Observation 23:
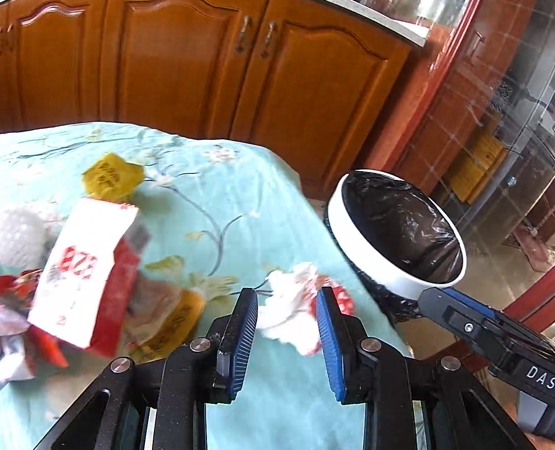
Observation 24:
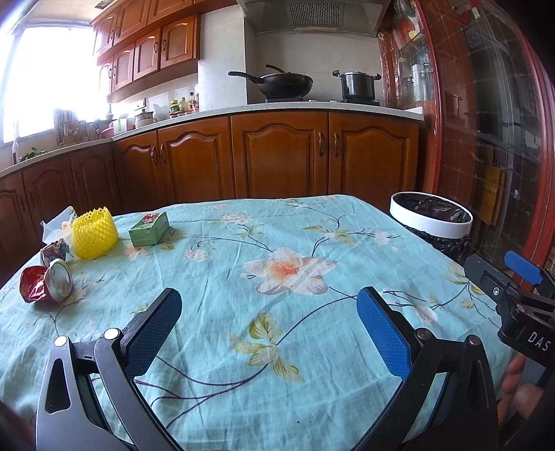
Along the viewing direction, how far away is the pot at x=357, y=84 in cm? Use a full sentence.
Seen from the camera, the pot at x=357, y=84 lies at a depth of 90.8 centimetres.
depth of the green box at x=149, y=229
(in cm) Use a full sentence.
The camera depth at the green box at x=149, y=229 is 31.5 centimetres.
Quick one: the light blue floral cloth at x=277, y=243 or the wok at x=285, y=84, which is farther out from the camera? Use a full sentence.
Of the wok at x=285, y=84 and the light blue floral cloth at x=277, y=243, the one with the larger depth is the wok.
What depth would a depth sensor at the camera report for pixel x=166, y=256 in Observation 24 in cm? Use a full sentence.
Looking through the camera, pixel x=166, y=256 in Observation 24 is about 29.3 centimetres away.
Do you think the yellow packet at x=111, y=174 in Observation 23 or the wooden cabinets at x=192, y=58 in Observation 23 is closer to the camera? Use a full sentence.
Comparing the yellow packet at x=111, y=174 in Observation 23 with the wooden cabinets at x=192, y=58 in Observation 23, the nearer to the camera is the yellow packet.
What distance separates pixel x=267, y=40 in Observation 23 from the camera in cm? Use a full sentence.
From the lens, pixel x=267, y=40 in Observation 23 is about 61.7 centimetres away.
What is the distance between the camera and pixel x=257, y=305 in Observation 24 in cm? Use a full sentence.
Looking through the camera, pixel x=257, y=305 in Observation 24 is about 19.9 centimetres away.
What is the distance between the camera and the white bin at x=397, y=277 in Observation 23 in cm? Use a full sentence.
The distance between the lens and the white bin at x=397, y=277 in Observation 23 is 24.5 centimetres.
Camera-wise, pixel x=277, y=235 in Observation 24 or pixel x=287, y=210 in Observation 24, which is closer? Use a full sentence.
Checking pixel x=277, y=235 in Observation 24 against pixel x=287, y=210 in Observation 24, the one with less depth is pixel x=277, y=235 in Observation 24.
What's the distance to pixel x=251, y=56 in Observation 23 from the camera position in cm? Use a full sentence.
The z-distance from the camera to pixel x=251, y=56 in Observation 23 is 64.9 centimetres.
